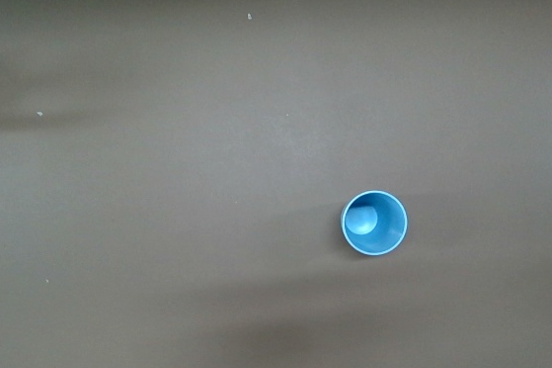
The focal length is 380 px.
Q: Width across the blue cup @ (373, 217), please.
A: 0.089 meters.
